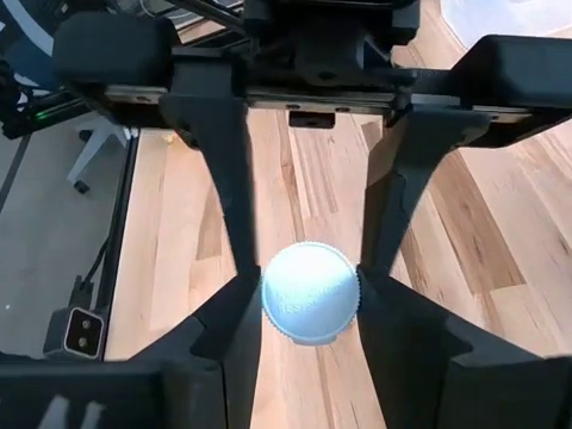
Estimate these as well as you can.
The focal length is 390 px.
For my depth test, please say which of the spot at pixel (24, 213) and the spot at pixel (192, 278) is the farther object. The spot at pixel (24, 213)
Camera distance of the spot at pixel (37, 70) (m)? 1.369 metres
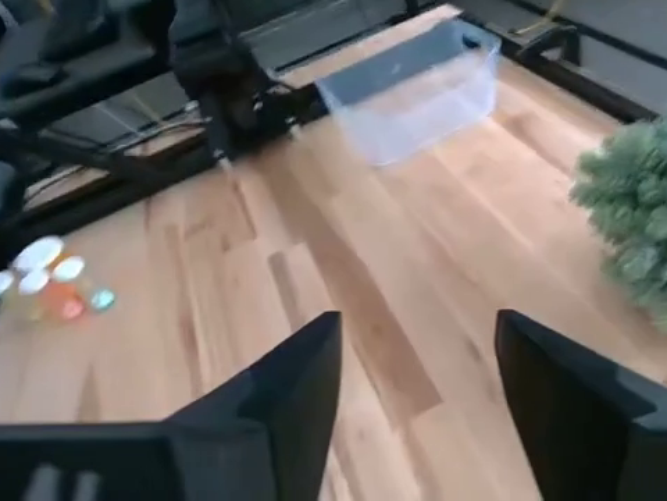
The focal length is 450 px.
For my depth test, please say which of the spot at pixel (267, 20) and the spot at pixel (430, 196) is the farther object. The spot at pixel (267, 20)
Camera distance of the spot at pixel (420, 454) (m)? 0.305 metres
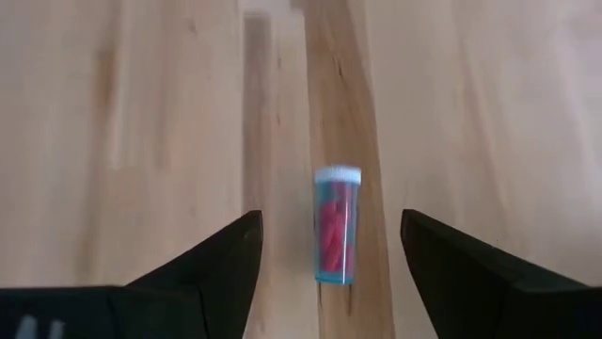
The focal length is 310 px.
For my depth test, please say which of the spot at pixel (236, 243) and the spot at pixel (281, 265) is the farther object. The spot at pixel (281, 265)
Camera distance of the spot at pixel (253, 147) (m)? 0.194 metres
